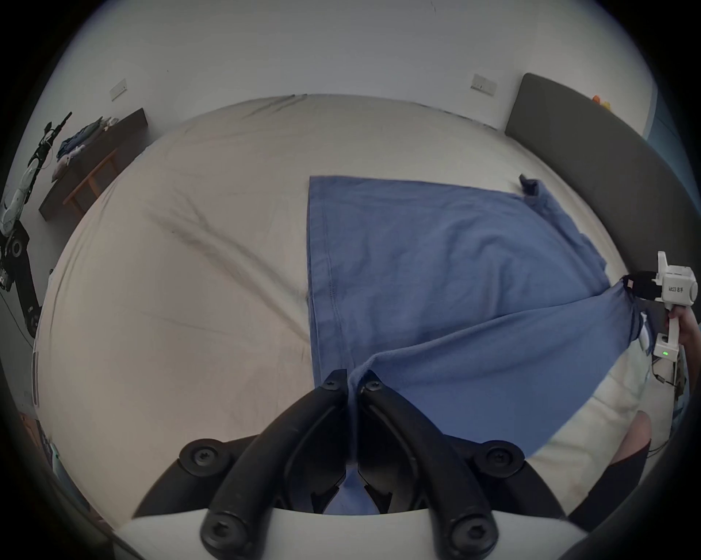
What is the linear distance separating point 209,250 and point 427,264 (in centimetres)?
24.6

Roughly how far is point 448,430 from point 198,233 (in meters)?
0.338

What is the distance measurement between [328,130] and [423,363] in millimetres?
520

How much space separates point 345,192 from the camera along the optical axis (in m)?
0.269

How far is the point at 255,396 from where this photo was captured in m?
0.133

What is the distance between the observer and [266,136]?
39.7cm

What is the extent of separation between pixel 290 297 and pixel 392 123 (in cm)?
60.0

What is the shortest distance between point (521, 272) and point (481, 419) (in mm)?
192

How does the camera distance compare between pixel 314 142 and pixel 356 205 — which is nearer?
pixel 356 205

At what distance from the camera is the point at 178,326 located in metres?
0.155

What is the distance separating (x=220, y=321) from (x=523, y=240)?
0.412 metres

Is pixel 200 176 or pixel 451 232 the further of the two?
pixel 200 176

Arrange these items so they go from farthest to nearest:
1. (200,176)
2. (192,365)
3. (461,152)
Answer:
1. (461,152)
2. (200,176)
3. (192,365)

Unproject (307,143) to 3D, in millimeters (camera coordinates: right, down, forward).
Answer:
(-90, -286, 367)

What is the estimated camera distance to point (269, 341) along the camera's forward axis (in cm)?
15.8

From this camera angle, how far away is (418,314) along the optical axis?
0.175m

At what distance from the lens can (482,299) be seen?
188mm

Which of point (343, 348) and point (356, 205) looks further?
point (356, 205)

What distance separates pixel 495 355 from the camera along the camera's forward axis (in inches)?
6.00

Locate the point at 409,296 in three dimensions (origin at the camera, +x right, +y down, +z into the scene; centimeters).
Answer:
(5.3, 1.5, 18.5)

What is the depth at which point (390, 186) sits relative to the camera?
285mm

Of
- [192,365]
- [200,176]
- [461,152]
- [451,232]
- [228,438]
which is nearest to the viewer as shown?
[228,438]

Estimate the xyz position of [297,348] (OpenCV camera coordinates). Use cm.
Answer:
(-4.3, 5.4, 15.6)
